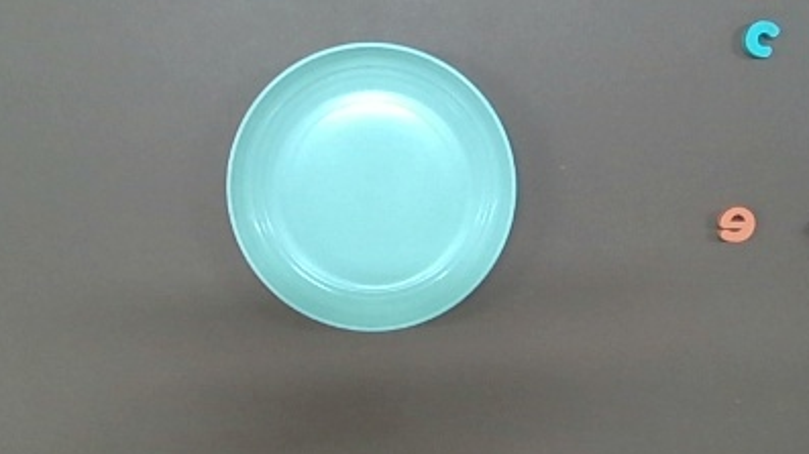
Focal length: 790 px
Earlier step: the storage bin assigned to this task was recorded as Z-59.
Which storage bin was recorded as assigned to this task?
Z-59
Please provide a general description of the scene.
A round turquoise plate rests on a plain dark grey surface and appears to be empty. To its right are two small letter-shaped pieces, one bright blue and one orange-pink.
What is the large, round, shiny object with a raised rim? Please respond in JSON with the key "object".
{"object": "plate"}
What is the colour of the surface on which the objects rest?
Dark grey
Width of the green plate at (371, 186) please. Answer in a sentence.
It measures about 197 millimetres.
